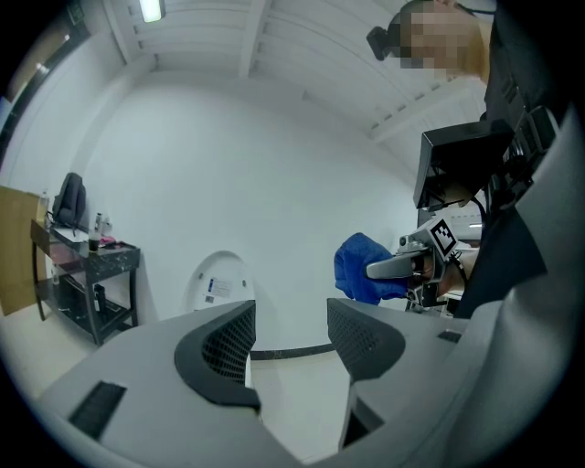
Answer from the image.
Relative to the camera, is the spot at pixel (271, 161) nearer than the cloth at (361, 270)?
No
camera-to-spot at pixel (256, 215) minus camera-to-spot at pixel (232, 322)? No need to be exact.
by 0.95 meters
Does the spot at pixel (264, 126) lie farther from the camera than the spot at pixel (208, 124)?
Yes
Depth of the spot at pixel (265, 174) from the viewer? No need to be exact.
Estimated at 1.08 meters.
